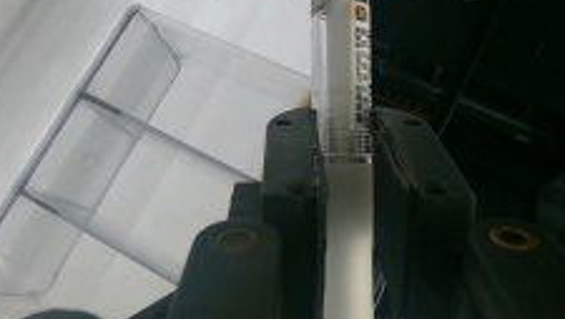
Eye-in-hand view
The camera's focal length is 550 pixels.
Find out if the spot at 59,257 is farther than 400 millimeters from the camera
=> no
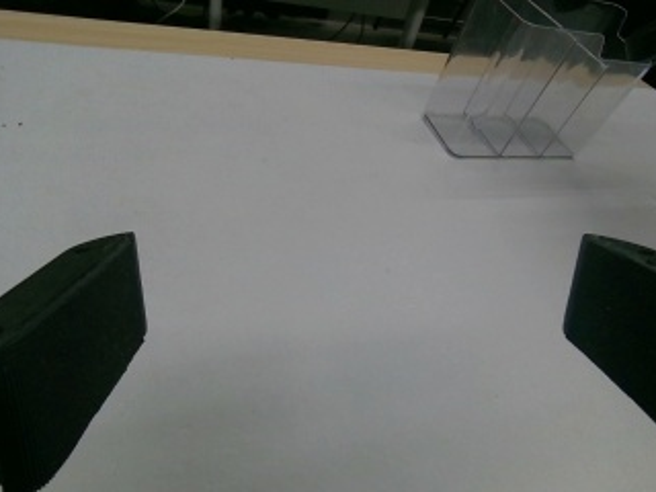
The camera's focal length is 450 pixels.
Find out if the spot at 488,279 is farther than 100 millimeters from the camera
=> yes
